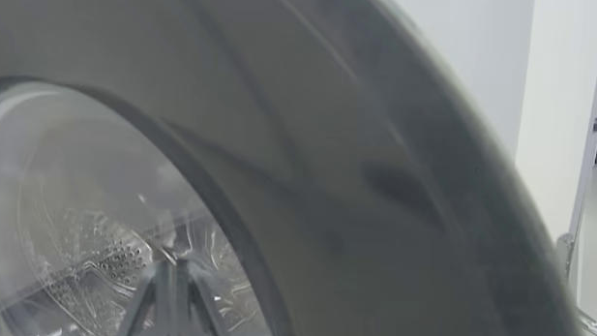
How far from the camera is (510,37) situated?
15.65 inches

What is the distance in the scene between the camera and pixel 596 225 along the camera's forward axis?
6.746ft

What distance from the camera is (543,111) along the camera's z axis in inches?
45.61

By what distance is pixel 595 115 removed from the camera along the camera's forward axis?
3.923 ft

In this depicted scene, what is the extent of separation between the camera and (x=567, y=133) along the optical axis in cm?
118.6

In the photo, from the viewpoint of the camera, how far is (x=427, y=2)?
37.9cm

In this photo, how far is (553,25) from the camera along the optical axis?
3.686 feet

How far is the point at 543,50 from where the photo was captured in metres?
1.133

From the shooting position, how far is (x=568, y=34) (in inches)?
44.71
